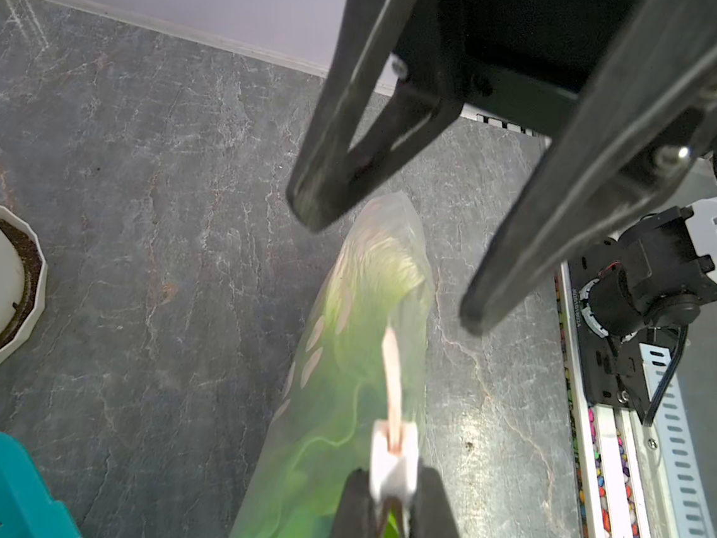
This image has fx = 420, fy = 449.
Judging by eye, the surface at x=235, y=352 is 39 cm from the camera.
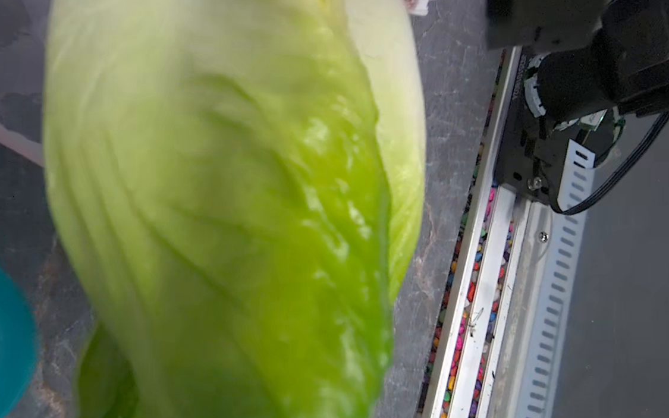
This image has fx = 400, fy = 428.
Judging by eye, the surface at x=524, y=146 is 41 cm from the camera.
